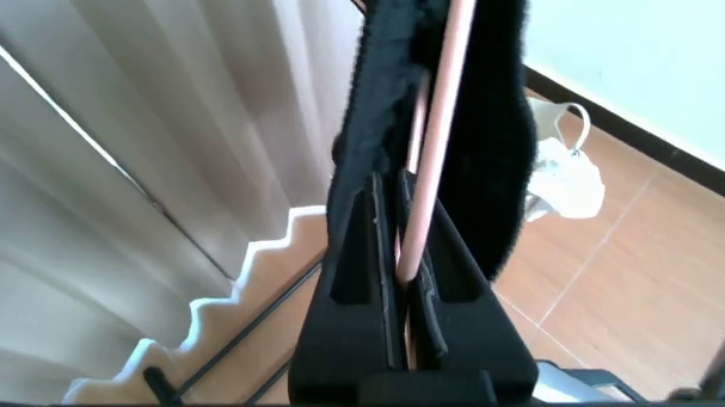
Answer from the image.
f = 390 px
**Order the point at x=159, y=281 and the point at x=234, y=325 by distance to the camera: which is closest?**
point at x=159, y=281

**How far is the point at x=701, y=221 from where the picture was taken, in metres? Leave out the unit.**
1.29

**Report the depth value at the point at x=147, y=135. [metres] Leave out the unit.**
0.75

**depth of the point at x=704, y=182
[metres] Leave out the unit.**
1.34

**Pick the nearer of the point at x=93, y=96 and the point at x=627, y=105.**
point at x=93, y=96

